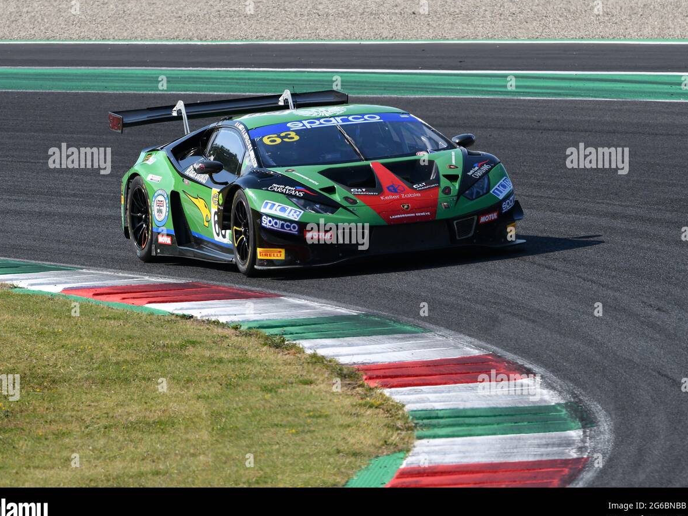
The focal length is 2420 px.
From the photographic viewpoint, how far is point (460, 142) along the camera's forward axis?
2219 centimetres

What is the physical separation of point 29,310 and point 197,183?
3735mm

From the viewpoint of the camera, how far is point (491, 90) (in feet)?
132

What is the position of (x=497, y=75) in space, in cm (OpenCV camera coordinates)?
(270, -321, 4270)

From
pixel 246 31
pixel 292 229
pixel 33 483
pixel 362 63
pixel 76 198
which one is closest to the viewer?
pixel 33 483

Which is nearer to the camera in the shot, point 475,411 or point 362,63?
point 475,411

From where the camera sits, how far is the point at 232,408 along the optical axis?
545 inches

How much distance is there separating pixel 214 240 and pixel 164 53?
3315 cm

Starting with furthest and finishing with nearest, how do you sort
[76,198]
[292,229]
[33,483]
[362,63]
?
[362,63]
[76,198]
[292,229]
[33,483]

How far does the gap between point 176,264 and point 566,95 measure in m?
15.4

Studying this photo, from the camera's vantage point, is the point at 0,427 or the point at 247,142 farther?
the point at 247,142

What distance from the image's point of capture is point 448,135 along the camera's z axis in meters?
34.1

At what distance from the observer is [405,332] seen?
56.7ft

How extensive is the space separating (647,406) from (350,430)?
1.68 meters

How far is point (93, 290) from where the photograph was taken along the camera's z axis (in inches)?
847

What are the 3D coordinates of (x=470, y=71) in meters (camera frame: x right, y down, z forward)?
(2.31, -3.39, 43.98)

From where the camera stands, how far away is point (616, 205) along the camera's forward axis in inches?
1004

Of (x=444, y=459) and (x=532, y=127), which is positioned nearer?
(x=444, y=459)

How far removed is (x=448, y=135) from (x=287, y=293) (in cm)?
1441

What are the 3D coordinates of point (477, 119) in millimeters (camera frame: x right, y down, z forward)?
(1997, -2066, 36071)

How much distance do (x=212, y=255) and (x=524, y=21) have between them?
34.3 m

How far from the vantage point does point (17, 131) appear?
3908 centimetres

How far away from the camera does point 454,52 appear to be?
162ft
